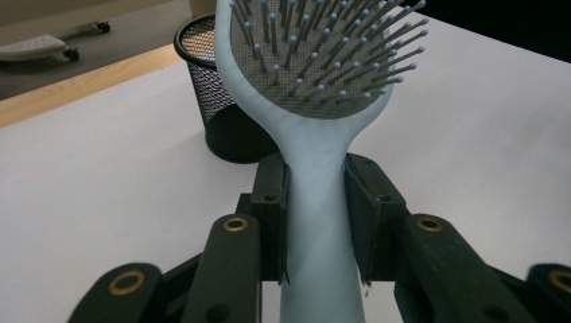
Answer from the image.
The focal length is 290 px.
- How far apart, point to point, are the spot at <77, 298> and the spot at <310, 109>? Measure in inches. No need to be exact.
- 8 inches
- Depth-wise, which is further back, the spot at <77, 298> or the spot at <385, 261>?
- the spot at <77, 298>
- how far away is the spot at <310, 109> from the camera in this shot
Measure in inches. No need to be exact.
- 3 inches
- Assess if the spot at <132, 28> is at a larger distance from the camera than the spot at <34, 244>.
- yes
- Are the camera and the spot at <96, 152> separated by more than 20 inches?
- no
